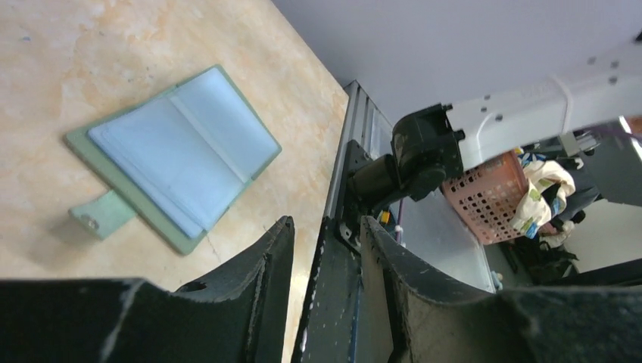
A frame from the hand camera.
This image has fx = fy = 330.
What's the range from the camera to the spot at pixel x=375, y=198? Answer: About 418 mm.
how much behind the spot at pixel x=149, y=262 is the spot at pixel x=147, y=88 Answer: Estimated 57 mm.
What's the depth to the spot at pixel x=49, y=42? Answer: The depth is 213 mm.
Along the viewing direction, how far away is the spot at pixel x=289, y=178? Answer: I'd estimate 355 mm.
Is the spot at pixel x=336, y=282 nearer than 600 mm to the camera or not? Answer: yes
